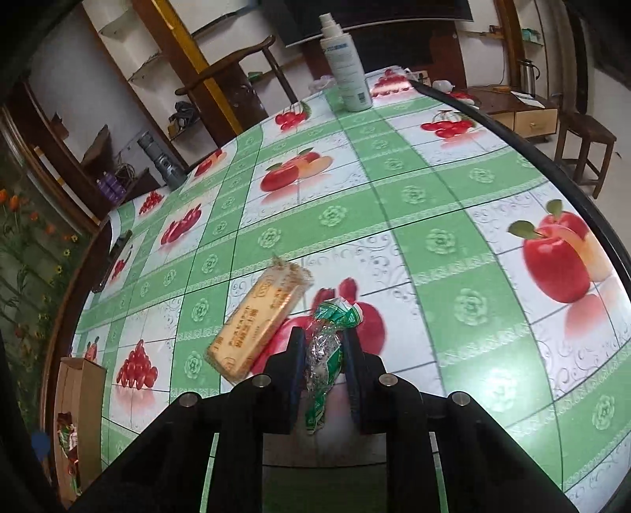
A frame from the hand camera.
Q: If you stretched a string from the white spray bottle at [347, 67] straight to the wooden chair at [237, 83], how long would it be? In mm, please. Tell me briefly.
A: Around 770 millimetres.
Q: How far is the dark remote at [114, 257] beyond the tan biscuit packet at [258, 320] as seen from the camera? In mm, please. Tell me briefly.
A: Around 241 millimetres deeper.
Q: distance from camera to the white spray bottle at [347, 67]? In mm, please. Tell me briefly.
A: It's 260 millimetres away.
Q: Tell me the distance from the camera to the wooden chair at [237, 83]. In mm, please. Tell me briefly.
A: Depth: 729 millimetres.
